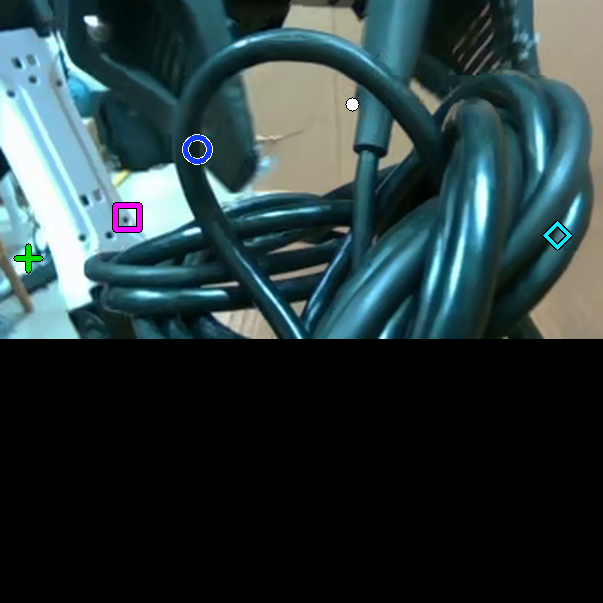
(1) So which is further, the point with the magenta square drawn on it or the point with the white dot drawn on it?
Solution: The point with the white dot drawn on it.
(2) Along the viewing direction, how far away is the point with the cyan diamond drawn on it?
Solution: 8 cm.
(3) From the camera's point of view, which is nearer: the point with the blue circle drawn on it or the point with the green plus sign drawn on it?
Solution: The point with the blue circle drawn on it.
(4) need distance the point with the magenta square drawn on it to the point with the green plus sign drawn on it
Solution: 237 cm.
